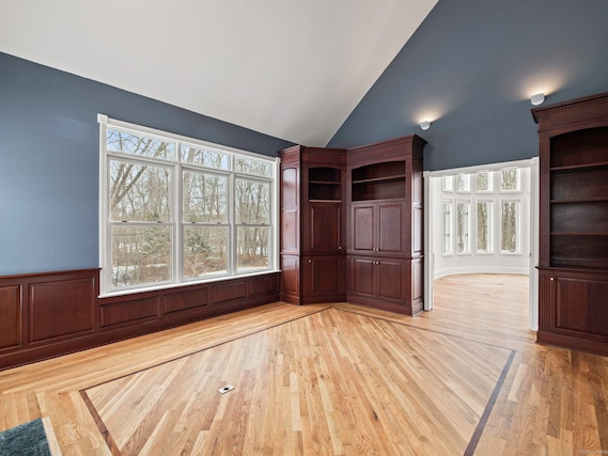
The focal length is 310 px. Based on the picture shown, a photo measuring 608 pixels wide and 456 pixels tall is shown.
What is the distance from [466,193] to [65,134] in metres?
9.13

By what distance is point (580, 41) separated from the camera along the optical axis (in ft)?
12.1

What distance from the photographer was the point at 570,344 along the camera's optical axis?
3.32 meters

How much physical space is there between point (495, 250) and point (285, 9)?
27.2 feet

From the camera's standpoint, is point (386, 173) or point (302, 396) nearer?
point (302, 396)

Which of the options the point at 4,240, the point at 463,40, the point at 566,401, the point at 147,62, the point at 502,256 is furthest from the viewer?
the point at 502,256

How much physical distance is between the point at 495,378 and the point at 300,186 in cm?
357

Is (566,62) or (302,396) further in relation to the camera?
(566,62)

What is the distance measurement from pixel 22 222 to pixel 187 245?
176cm

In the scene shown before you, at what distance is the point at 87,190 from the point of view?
326 centimetres

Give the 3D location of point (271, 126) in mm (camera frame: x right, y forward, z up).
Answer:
(-540, 5118, 1690)

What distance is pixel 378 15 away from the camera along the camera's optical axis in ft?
14.4

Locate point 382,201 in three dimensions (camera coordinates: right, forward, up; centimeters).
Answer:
(121, 486, 42)

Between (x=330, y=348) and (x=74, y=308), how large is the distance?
2741 millimetres

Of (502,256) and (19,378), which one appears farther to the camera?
(502,256)

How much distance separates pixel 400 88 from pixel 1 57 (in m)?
5.02

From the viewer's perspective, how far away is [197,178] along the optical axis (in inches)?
169

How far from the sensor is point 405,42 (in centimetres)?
504

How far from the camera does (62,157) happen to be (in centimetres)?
309

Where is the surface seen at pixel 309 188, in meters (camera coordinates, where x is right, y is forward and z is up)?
(0.09, 5.42, 0.69)

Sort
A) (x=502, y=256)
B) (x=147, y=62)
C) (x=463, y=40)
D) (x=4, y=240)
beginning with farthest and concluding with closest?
(x=502, y=256), (x=463, y=40), (x=147, y=62), (x=4, y=240)

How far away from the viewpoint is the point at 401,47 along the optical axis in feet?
16.7

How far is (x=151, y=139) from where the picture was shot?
12.5ft
